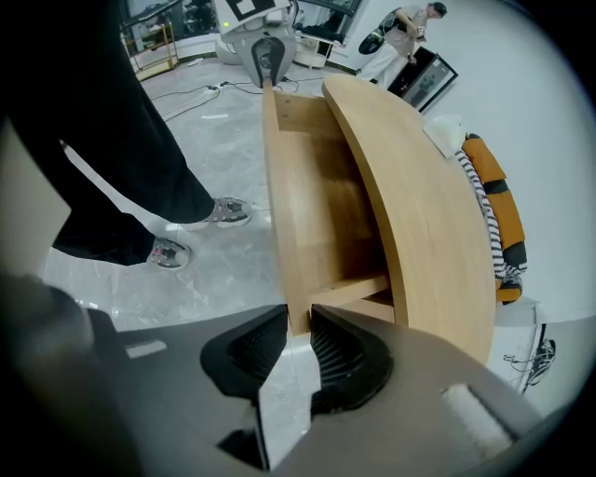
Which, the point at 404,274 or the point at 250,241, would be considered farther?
the point at 250,241

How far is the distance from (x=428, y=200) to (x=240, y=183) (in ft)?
2.04

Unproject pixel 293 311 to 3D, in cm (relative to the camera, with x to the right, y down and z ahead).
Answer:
(-0.5, 5.9, 10.3)

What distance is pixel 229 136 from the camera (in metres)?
0.61

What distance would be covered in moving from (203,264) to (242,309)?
22.0 centimetres

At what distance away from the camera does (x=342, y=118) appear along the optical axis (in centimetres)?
14.1

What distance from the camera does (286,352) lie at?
1.428 ft

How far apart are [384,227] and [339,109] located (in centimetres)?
16.2

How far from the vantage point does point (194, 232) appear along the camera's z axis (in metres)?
0.47

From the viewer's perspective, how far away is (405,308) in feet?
0.30

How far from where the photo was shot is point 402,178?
0.13m

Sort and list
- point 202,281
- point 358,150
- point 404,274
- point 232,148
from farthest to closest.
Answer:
point 232,148, point 202,281, point 358,150, point 404,274

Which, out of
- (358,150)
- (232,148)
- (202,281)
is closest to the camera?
(358,150)

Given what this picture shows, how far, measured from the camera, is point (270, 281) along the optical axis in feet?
1.62

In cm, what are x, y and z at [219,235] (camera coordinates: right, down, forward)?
(-30.9, -0.7, 49.4)

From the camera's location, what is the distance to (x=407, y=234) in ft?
0.35

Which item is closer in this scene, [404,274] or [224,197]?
[404,274]

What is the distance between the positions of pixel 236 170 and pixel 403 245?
67.6 cm

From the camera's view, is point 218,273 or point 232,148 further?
point 232,148

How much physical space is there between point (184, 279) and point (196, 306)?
110 millimetres

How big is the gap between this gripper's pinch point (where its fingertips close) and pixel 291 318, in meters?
0.01

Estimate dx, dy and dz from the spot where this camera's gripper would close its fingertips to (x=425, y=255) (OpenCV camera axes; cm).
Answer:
(12.6, -3.5, 0.1)

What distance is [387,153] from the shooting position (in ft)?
0.44

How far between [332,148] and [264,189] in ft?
1.30

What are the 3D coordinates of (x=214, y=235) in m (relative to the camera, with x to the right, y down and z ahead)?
(-0.327, -0.007, 0.490)

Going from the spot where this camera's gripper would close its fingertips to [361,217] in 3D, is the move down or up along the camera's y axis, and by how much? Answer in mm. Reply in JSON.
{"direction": "up", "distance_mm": 84}

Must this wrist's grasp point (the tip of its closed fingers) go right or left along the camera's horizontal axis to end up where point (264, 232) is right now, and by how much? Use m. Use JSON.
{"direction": "left", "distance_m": 0.129}
